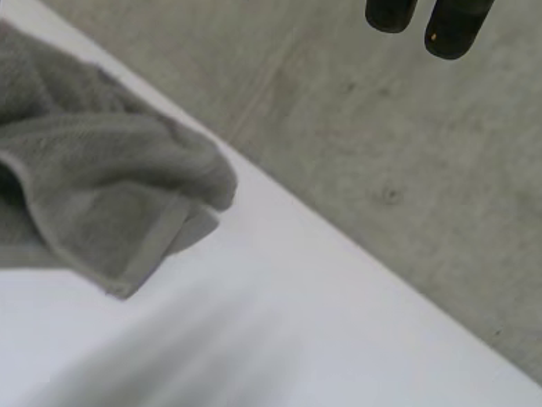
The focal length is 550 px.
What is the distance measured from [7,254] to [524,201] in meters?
0.52

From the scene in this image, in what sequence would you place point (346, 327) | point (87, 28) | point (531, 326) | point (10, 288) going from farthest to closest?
point (87, 28) > point (531, 326) > point (346, 327) > point (10, 288)

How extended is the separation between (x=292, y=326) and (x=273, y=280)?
5.3 centimetres

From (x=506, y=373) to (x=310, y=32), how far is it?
17.41 inches

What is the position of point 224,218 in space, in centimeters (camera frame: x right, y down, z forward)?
(-4.7, 1.4, 54.7)

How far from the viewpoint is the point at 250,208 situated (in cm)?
60.0

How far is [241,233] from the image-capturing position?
1.784ft

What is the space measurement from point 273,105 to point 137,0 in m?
0.25

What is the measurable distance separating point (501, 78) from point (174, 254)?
0.39 m

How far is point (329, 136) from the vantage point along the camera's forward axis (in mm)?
673

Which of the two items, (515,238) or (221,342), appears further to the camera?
(515,238)

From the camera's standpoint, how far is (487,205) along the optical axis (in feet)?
2.04

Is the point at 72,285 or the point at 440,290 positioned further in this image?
the point at 440,290

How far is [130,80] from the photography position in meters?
0.73

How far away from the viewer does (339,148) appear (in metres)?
0.67

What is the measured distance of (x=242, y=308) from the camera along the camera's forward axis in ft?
1.46

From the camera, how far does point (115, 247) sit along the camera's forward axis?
0.40 m

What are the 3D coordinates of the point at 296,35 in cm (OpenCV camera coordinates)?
(3.1, -20.5, 66.1)

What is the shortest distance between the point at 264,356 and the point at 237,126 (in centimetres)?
37.3

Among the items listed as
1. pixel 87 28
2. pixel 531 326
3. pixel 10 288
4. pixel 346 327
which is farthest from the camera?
pixel 87 28

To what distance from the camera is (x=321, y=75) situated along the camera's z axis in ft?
2.17

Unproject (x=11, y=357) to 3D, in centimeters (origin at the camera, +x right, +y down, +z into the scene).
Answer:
(-14.7, 8.8, 30.0)

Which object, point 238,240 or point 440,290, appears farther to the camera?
point 440,290
